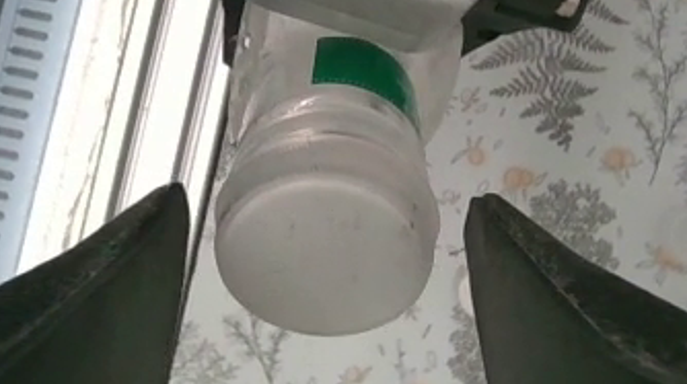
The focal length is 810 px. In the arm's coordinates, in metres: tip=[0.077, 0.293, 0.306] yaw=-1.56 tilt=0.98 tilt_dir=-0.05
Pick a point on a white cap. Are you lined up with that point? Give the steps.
White cap: at (326, 231)
Where the gripper would land if lowered straight down: (323, 209)
Gap right in the image: about 0.000 m
Gap up in the image: about -0.004 m
Image right, in the arm's axes = (cos(yaw), sin(yaw)) = (cos(-1.56), sin(-1.56)) = (0.011, -1.000)
Image up, in the arm's axes = (-sin(yaw), cos(yaw)) = (1.000, 0.011)
Move = gap right * image right + gap up * image up = 0.000 * (0.011, -1.000) + (-0.004) * (1.000, 0.011) = (-0.004, 0.000) m
Target = tip + move = (0.077, 0.293) + (-0.004, 0.000) = (0.073, 0.293) m
Distance to move = sqrt((-0.004)^2 + 0.000^2) = 0.004 m
Lined up (within 0.02 m)? 0.004 < 0.02, so yes
